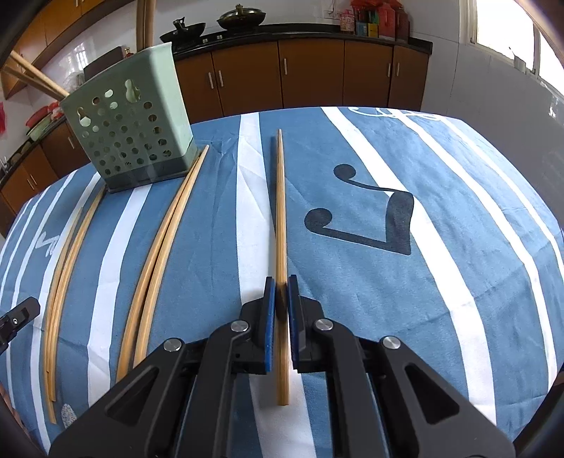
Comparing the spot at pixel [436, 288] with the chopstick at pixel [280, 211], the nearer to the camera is the spot at pixel [436, 288].
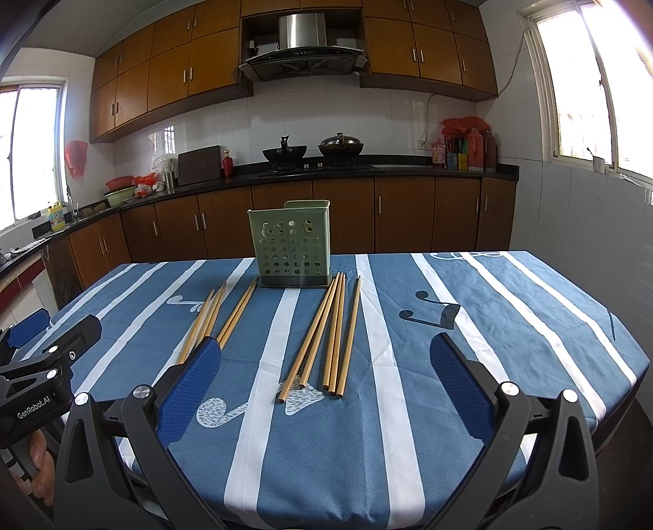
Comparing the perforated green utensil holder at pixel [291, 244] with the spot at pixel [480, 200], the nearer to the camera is the perforated green utensil holder at pixel [291, 244].
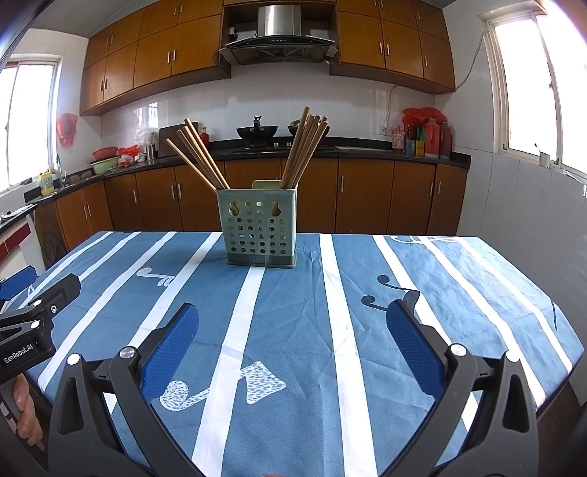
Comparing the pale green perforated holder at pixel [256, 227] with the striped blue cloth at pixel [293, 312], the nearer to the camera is the striped blue cloth.
